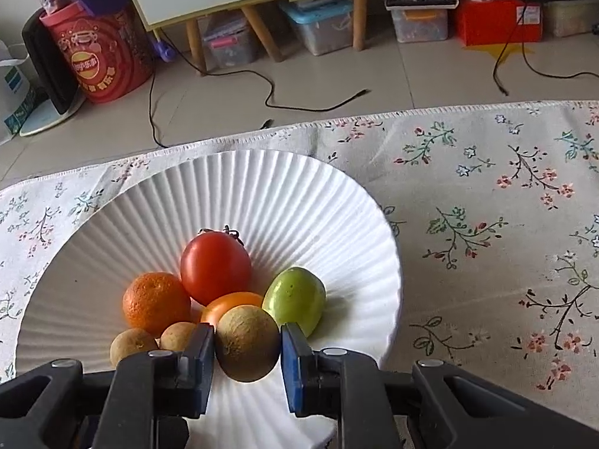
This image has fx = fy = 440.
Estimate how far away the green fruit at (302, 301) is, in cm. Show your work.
True size ≈ 2.7 cm
Opposite edges: (268, 288), (324, 310)
Apparent size = √((324 − 268)² + (310 − 288)²) = 60 px
Depth = focal length × true size / apparent size = 440 × 2.7 / 60 = 19.8 cm
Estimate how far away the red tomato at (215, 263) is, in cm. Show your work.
True size ≈ 3.8 cm
Opposite edges: (179, 276), (248, 252)
Apparent size = √((248 − 179)² + (276 − 252)²) = 73 px
Depth = focal length × true size / apparent size = 440 × 3.8 / 73 = 22.9 cm
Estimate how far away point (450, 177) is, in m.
0.262
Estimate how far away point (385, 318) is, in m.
0.167
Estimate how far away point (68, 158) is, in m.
1.152
